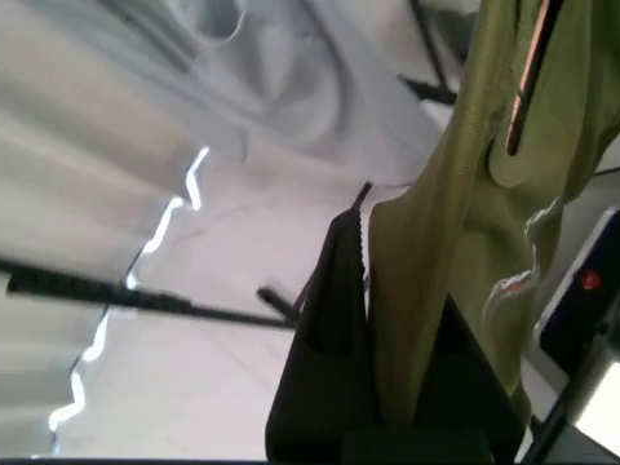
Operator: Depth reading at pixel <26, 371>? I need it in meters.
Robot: 1.38 m
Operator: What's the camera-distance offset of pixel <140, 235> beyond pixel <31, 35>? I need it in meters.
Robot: 0.49 m
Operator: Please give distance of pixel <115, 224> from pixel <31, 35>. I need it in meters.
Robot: 0.58 m
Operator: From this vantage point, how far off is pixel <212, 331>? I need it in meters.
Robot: 1.30 m
